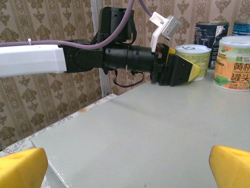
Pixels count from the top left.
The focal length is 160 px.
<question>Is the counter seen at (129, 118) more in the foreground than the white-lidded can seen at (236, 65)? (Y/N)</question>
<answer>Y</answer>
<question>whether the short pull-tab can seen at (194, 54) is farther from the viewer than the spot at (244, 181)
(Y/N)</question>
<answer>Y</answer>
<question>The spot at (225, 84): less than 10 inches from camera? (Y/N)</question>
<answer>N</answer>
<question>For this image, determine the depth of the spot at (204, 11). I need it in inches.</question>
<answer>approximately 23.5 inches</answer>
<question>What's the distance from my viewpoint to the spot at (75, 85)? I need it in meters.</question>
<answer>approximately 0.973 meters</answer>
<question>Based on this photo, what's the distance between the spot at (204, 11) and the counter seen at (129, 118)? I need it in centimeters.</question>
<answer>approximately 57.0 centimeters</answer>
